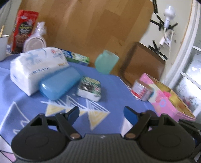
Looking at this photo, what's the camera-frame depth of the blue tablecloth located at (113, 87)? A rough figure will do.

about 34 cm

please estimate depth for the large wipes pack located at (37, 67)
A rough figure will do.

about 16 cm

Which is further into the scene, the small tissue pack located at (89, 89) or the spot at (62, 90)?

the small tissue pack located at (89, 89)

